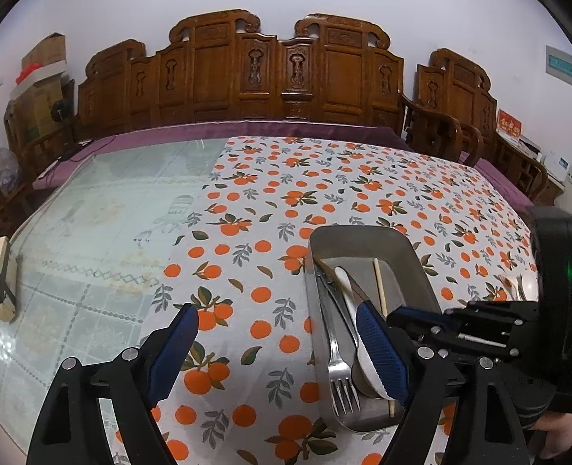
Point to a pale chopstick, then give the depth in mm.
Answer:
[379,285], 260 mm

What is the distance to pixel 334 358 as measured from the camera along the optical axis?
0.199m

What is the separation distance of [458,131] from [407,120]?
466 millimetres

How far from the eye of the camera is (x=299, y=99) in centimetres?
109.8

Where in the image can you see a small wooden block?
(1, 281)

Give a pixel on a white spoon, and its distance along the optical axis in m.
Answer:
(342, 276), 0.254 m

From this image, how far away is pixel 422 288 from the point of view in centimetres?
21.5

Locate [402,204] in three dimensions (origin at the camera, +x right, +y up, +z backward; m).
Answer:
(0.217, 0.053, -0.401)

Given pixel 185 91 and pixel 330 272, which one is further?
pixel 185 91

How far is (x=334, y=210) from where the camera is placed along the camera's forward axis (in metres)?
0.373

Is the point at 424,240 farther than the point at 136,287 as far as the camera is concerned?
Yes

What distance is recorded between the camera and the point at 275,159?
1.653 feet

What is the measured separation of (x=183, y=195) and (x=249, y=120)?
88.2cm

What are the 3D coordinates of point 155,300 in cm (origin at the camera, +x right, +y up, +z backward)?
(-14.9, -7.7, -23.3)

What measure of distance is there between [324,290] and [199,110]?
124.1cm

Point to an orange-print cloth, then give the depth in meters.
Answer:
(316, 180), 0.442 meters

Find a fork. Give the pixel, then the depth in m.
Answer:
(340,373), 0.188 m

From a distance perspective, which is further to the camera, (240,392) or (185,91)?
(185,91)

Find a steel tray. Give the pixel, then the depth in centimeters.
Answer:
(405,263), 25.5 centimeters

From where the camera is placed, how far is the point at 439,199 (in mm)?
431

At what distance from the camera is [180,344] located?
3.47 inches

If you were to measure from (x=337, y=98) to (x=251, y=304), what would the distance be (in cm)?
119.7

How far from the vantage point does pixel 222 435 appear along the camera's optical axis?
13.9 cm
